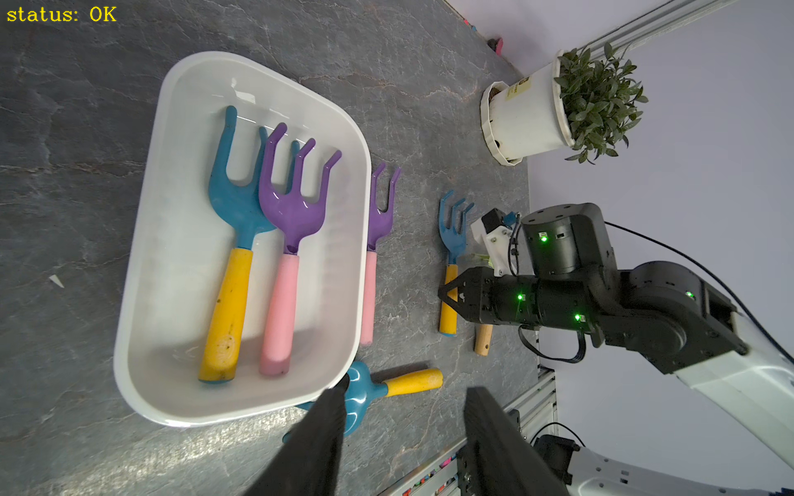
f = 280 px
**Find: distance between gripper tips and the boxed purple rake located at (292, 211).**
8.5 inches

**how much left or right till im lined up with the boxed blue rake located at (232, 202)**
left 5.7 inches

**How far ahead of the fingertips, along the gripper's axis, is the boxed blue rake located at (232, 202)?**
6.6 inches

